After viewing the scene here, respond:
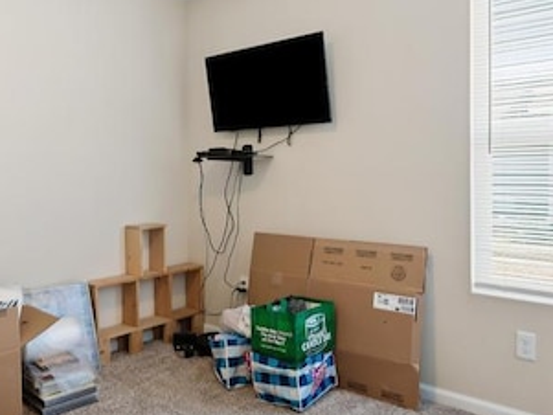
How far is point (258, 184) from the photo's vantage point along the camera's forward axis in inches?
143

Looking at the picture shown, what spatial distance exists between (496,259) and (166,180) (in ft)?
7.07

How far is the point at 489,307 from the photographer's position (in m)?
2.86

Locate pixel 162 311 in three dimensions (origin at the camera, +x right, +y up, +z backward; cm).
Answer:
(-84, -75, -373)

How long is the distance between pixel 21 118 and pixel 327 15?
1.94 m

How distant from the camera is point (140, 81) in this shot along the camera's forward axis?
3.58m

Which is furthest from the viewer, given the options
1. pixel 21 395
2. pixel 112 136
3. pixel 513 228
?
pixel 112 136

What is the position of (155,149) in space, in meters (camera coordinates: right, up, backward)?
(-0.90, 0.43, -3.72)

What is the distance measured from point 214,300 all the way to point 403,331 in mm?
1476

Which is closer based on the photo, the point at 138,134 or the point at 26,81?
the point at 26,81

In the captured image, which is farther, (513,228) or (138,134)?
(138,134)

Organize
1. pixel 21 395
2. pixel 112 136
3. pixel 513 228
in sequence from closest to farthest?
pixel 21 395 → pixel 513 228 → pixel 112 136

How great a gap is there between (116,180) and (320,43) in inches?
62.3

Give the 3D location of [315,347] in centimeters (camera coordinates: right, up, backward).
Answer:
(17, -73, -286)

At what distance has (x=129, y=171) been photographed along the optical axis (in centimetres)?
354

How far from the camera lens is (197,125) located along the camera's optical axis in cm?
390

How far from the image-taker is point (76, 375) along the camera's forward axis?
2653mm

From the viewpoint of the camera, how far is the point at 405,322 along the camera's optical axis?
294 centimetres

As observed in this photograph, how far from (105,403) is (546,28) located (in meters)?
2.81

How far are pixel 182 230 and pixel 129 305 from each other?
2.47 ft

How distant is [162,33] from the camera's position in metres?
3.73

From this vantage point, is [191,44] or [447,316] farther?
[191,44]

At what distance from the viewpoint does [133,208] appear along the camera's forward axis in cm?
357
